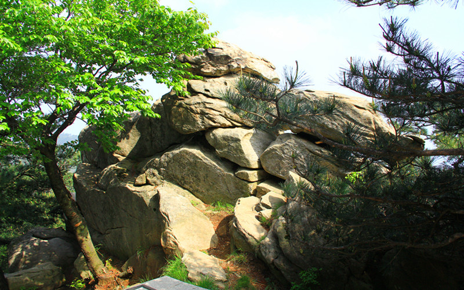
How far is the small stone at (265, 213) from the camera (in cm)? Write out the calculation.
Endpoints: (258, 213), (272, 213)
True size ≈ 32.9 cm
Size in pixels = 272 − 258 = 14 px
Focal length ≈ 270 px
Distance = focal length × true size ÷ size in pixels = 270 × 32.9 ÷ 14 = 634.5 cm
